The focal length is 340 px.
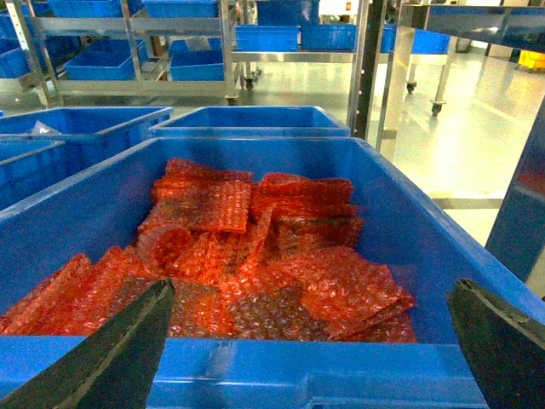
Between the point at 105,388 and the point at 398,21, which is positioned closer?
the point at 105,388

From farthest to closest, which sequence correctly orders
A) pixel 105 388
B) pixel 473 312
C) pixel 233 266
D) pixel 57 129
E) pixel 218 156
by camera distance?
1. pixel 57 129
2. pixel 218 156
3. pixel 233 266
4. pixel 473 312
5. pixel 105 388

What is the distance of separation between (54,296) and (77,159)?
408 mm

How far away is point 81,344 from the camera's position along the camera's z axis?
0.07 meters

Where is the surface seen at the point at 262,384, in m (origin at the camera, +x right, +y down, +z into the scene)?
(-0.006, 0.062, 0.122)

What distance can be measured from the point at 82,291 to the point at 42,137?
1.470 feet

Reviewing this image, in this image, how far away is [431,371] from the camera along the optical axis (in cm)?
12.6

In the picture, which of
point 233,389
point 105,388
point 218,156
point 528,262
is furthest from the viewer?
point 218,156

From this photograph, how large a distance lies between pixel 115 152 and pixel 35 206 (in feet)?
1.33

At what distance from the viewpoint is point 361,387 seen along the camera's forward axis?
12.6 centimetres

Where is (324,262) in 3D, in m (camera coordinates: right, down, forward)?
(0.041, 0.047, 0.313)

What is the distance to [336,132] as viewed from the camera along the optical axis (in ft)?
1.95

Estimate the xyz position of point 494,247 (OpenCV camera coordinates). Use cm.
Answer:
(17.8, 3.0, 28.1)

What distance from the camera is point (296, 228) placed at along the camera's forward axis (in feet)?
1.53

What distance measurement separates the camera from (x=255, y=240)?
38.7cm

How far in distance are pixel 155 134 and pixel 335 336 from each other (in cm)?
47.1

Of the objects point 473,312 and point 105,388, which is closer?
point 105,388

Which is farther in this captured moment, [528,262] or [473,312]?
[528,262]

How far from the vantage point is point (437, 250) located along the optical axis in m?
0.24

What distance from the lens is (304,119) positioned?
1.00 meters

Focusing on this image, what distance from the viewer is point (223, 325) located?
0.868 ft

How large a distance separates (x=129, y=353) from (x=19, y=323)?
0.737ft

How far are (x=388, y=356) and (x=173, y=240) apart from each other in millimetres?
281
